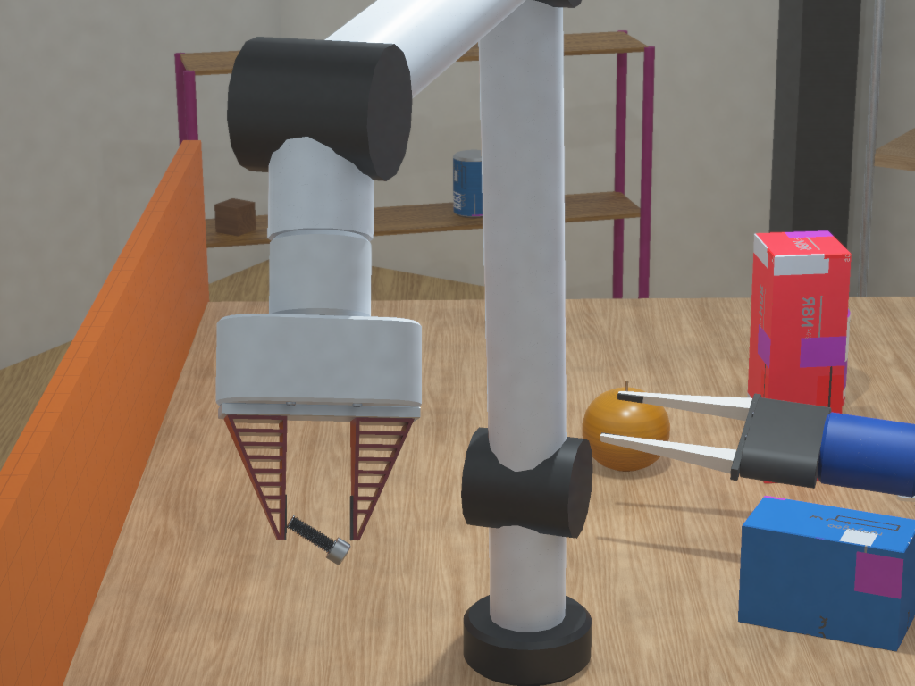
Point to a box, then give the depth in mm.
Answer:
(799, 318), 1726 mm

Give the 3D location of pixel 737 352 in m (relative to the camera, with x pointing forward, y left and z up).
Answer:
(2.103, -0.293, -0.010)

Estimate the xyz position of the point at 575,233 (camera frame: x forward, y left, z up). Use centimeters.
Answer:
(506.1, -29.8, 27.5)

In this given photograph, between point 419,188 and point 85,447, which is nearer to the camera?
point 85,447

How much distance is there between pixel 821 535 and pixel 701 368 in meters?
0.590

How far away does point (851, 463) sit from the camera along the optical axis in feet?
5.161

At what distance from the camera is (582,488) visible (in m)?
1.422

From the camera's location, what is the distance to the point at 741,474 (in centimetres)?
158.6

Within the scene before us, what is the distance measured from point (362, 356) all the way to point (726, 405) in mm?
684

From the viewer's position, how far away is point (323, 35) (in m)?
5.305

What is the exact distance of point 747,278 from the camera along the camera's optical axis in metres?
4.838

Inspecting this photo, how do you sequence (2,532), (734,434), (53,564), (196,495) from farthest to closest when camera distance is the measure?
(734,434)
(196,495)
(53,564)
(2,532)

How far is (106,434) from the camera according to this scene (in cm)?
162.6

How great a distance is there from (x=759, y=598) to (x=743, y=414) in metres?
0.192

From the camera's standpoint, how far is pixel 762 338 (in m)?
1.757

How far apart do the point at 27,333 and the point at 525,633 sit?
347.5 centimetres

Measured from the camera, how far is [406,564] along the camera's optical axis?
5.329 feet

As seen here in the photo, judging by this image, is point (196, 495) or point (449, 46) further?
point (196, 495)
